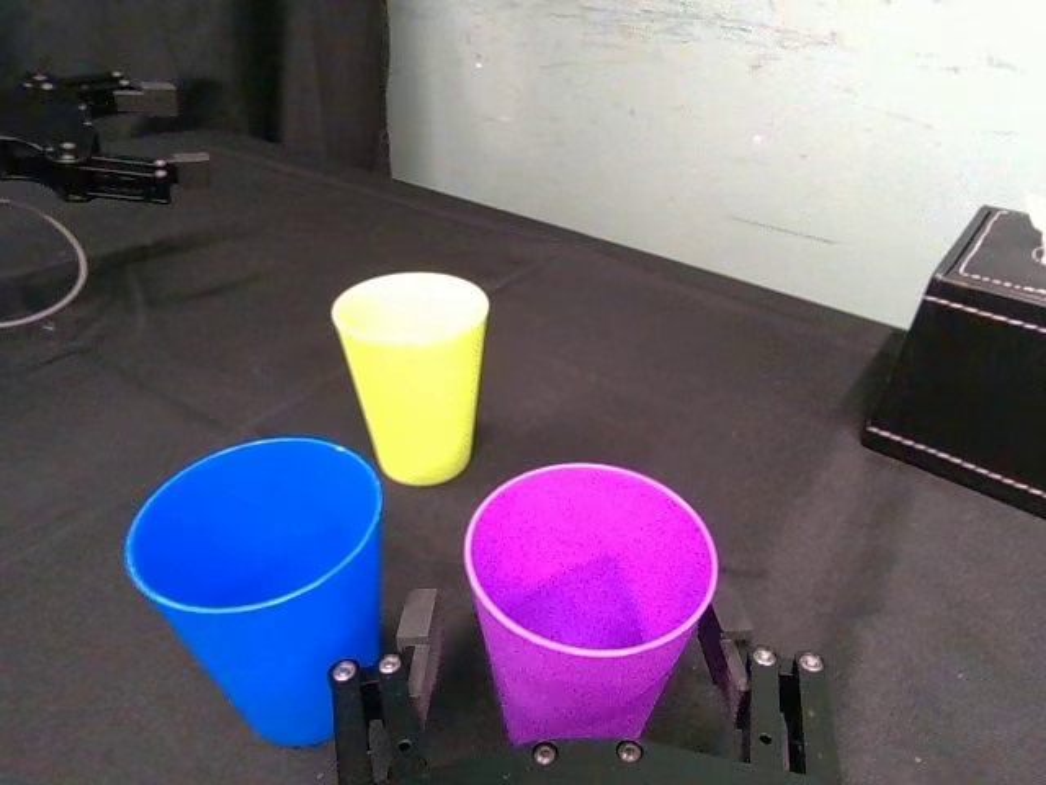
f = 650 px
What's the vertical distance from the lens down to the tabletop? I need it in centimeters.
20.7 cm

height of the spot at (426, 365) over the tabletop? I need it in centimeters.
7.0 cm

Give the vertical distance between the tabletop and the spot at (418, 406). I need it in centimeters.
4.9 cm

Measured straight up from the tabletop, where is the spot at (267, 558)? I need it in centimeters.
3.9 cm

